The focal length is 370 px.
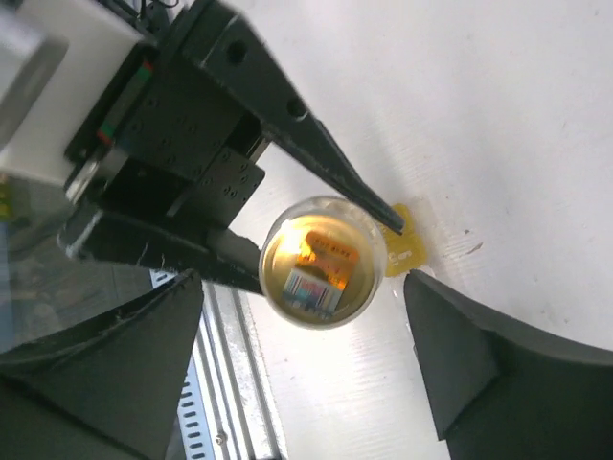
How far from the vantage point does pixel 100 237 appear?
127 mm

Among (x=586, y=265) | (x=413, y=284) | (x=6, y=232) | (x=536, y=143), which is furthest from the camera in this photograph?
(x=6, y=232)

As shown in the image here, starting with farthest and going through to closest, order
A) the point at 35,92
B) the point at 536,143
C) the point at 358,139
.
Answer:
the point at 358,139 → the point at 536,143 → the point at 35,92

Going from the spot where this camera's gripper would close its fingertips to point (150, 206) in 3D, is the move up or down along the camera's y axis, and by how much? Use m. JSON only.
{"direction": "up", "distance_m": 0.029}

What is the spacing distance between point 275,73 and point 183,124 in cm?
4.0

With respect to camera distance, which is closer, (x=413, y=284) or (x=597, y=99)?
(x=413, y=284)

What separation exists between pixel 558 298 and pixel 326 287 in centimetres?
26.4

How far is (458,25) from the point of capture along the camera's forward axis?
356 mm

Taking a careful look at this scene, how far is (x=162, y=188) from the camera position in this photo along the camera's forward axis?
15.9cm

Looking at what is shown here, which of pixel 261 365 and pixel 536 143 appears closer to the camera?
pixel 536 143

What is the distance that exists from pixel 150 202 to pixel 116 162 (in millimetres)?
27

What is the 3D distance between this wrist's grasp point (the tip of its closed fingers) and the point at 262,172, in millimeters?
78

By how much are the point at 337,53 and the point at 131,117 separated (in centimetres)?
33.4

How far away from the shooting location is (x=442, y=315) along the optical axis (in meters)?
0.108

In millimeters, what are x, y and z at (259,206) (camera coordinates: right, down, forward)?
(-54, -29, 415)

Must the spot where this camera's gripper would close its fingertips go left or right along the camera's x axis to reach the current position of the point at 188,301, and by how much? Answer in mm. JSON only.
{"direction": "left", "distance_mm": 40}

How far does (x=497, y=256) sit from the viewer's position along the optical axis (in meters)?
0.315

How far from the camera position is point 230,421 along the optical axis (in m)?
0.397

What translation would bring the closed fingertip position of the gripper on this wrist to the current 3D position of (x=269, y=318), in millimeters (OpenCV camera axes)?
(-39, 73, 243)

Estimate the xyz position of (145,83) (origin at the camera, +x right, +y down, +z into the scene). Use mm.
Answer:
(-54, -49, 122)

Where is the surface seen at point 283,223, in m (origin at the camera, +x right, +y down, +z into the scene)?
(-0.008, -0.003, 0.120)

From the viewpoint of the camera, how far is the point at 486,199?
0.325 metres

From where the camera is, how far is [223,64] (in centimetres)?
12.2

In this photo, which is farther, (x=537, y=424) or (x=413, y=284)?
(x=413, y=284)

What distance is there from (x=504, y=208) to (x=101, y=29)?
1.025ft

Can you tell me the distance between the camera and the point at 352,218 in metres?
0.118

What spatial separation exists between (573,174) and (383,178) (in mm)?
156
